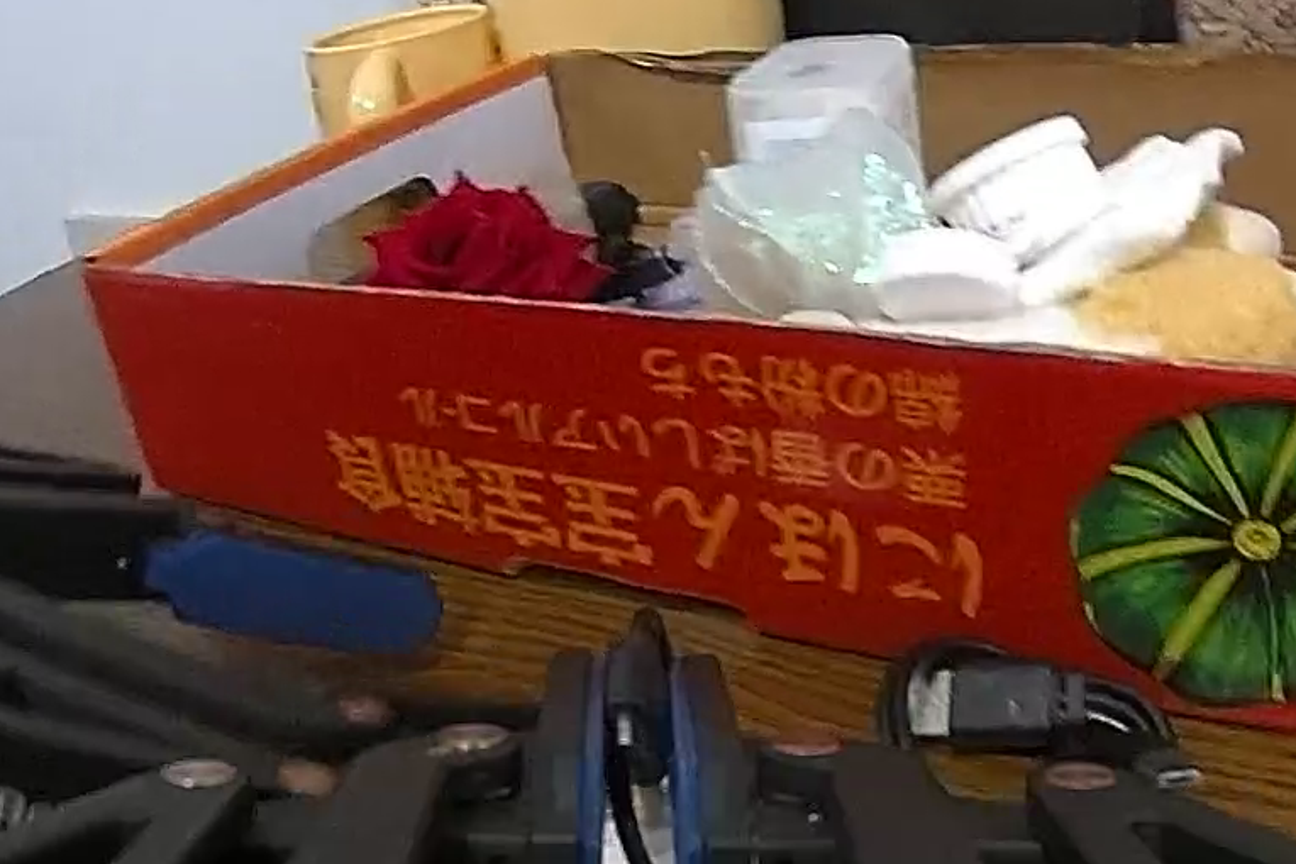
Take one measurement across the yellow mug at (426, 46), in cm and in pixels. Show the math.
Physical span ≈ 9.5 cm
Opposite edges: (312, 93), (491, 20)
Span in the image = √((491 - 312)² + (93 - 20)²) = 193 px
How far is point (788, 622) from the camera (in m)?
0.244
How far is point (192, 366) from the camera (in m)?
0.309
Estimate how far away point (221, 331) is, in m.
0.294
